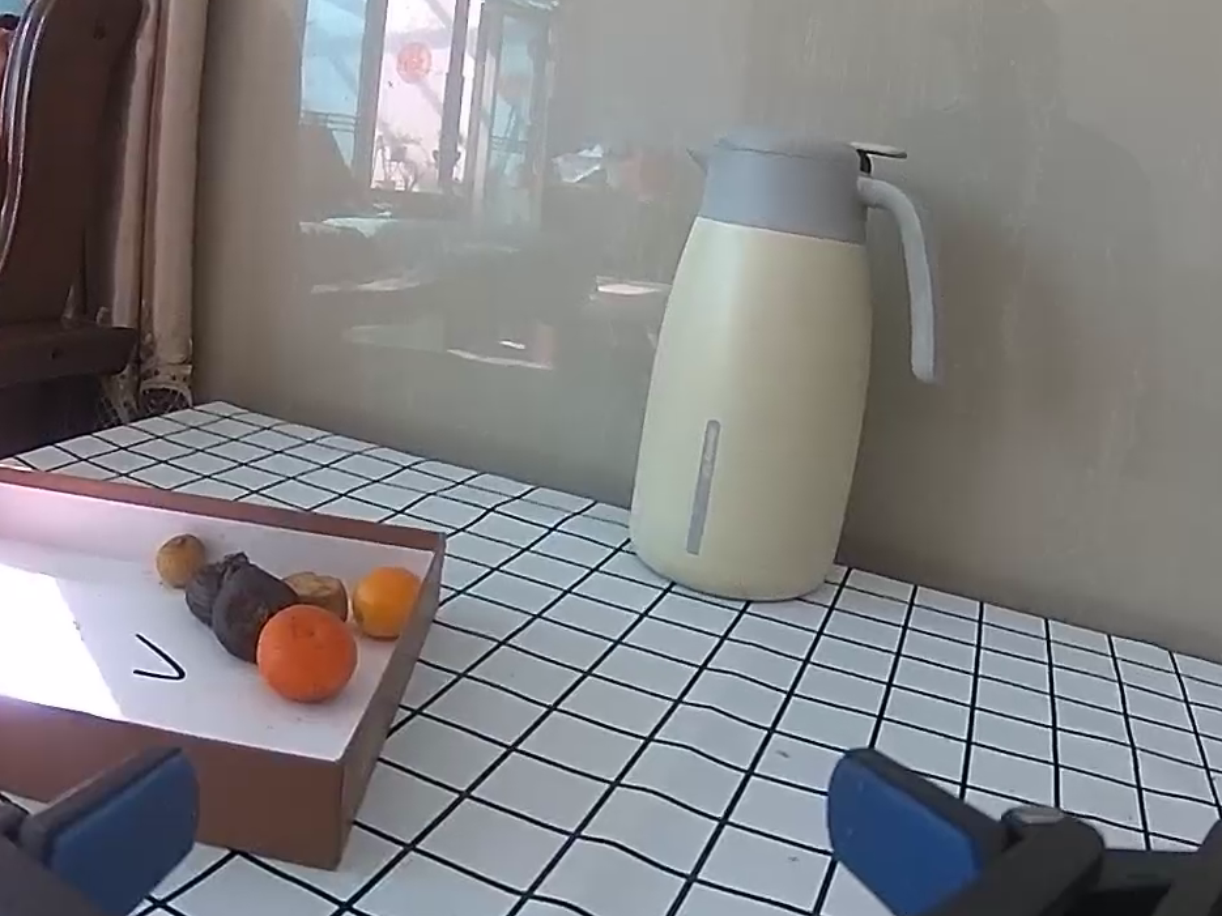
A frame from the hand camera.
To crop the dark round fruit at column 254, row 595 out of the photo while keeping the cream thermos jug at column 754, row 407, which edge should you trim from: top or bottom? bottom
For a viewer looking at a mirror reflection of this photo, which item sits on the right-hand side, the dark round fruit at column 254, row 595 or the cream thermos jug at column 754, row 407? the dark round fruit
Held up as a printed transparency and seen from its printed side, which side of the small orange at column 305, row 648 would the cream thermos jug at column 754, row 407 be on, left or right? right
